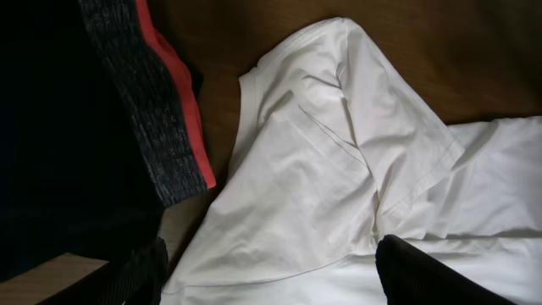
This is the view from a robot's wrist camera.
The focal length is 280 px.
How far do I shift left or right to line up with the white garment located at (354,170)? -> 9.5 centimeters right, more or less.
Tell me whether the jaws would still fall short of the white garment once pushed 12 centimeters along their axis. -> Yes
